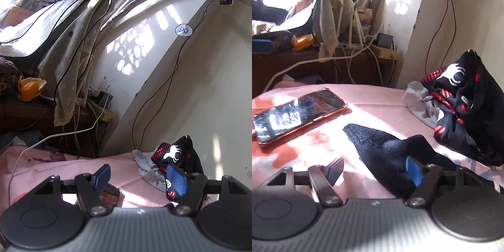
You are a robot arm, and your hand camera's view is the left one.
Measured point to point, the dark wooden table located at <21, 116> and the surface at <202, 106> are sixty-four centimetres apart.
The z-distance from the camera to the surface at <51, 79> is thirty-six centimetres.
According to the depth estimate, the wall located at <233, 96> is forty-seven centimetres from the camera.
